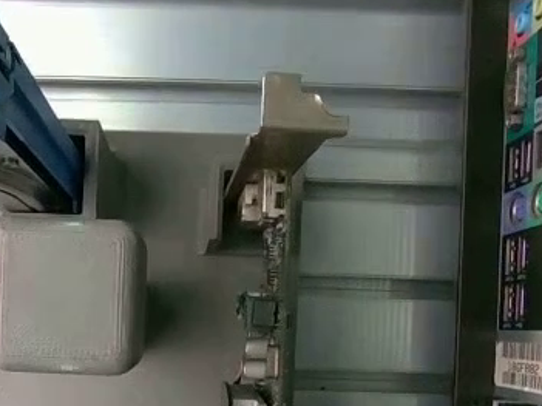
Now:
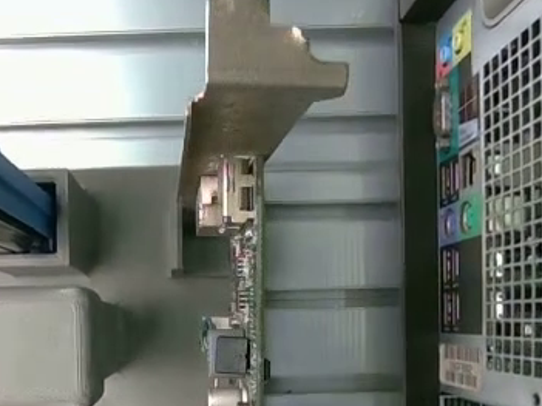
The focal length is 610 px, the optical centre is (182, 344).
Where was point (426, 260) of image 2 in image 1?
[486, 250]
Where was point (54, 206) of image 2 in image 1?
[82, 162]
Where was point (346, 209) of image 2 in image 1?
[396, 191]
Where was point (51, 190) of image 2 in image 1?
[80, 144]
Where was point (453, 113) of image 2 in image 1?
[528, 86]
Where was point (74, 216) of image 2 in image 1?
[103, 180]
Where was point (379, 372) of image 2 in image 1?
[424, 372]
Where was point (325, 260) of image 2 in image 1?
[371, 245]
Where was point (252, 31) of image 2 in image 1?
moved
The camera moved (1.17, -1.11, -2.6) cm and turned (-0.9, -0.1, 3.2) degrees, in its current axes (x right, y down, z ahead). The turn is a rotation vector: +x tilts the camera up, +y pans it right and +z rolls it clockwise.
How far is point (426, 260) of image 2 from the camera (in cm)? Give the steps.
Same point in image 1: (486, 250)
Lens distortion: small
Corrected for the turn = (486, 250) rotated by (0.9, 0.1, -3.2) degrees = (482, 223)
Disparity in x = 482 − 426 = 56 px
Pixels from centre = 482 − 182 = 300 px
Depth = (focal length × move right − pixels from centre × move ahead) / disparity = (610 × 1.17 − 300 × (-2.6)) / 56 = (713.7 − (-780)) / 56 = 1493.7 / 56 = 26.7 cm
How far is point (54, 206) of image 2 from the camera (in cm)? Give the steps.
Same point in image 1: (82, 162)
Lens distortion: small
Corrected for the turn = (82, 162) rotated by (0.9, 0.1, -3.2) degrees = (72, 157)
Disparity in y = 157 − 206 = -49 px
Pixels from centre = 157 − 344 = -187 px
Depth = (focal length × move down − pixels from centre × move ahead) / disparity = (610 × (-1.11) − (-187) × (-2.6)) / (-49) = (-677.1 − 486.2) / (-49) = -1163.3 / (-49) = 23.7 cm
